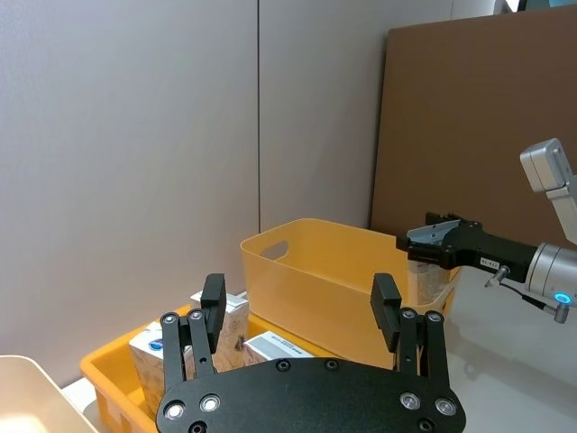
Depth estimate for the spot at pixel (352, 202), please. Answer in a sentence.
The picture puts the spot at pixel (352, 202) at a depth of 0.914 m.
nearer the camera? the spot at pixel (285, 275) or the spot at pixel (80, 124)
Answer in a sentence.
Of the spot at pixel (285, 275) and the spot at pixel (80, 124), the one in front from the camera's view is the spot at pixel (80, 124).
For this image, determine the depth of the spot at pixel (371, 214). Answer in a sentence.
From the viewpoint of this photo, the spot at pixel (371, 214) is 0.995 m away.
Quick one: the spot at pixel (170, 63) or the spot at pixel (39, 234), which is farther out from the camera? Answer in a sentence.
In this photo, of the spot at pixel (39, 234) and the spot at pixel (170, 63), the more distant one is the spot at pixel (170, 63).
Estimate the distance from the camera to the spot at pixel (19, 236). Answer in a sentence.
The spot at pixel (19, 236) appears at a camera distance of 0.353 m.
